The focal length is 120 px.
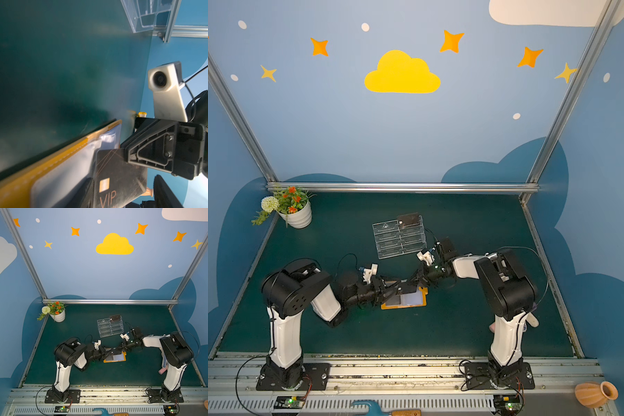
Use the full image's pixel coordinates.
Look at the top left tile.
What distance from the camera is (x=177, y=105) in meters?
0.149

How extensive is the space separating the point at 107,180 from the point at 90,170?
0.077 ft

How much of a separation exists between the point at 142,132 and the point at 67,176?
9.9 cm

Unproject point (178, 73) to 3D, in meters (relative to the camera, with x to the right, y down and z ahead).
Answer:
(0.099, -0.037, 0.143)

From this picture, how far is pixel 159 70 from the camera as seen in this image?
0.144 meters

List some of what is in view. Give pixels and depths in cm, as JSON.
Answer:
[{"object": "VIP credit card", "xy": [116, 179], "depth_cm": 10.9}, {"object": "card holder", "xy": [52, 162], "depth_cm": 6.1}]

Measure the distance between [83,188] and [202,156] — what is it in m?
0.143

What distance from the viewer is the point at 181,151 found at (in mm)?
134

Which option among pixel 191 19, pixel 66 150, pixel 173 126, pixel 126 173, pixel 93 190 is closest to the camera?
pixel 66 150

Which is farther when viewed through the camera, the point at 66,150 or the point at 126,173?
the point at 126,173

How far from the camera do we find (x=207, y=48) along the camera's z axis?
56.3 cm

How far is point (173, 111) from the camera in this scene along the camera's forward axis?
0.157 m

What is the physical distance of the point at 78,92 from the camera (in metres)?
0.078

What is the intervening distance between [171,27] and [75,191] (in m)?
0.696

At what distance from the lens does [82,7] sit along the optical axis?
0.072 metres

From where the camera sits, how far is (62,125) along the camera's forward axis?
67 millimetres

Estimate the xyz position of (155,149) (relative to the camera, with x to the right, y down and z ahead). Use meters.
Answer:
(0.067, 0.056, 0.138)

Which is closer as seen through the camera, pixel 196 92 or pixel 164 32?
pixel 196 92
